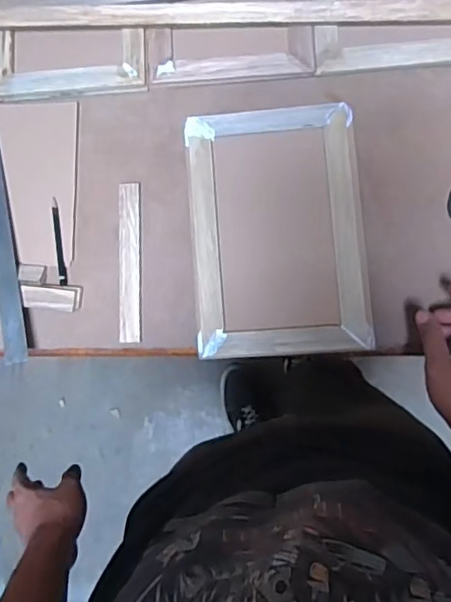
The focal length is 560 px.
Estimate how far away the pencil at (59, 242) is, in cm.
71.0
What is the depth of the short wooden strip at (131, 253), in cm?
69.6
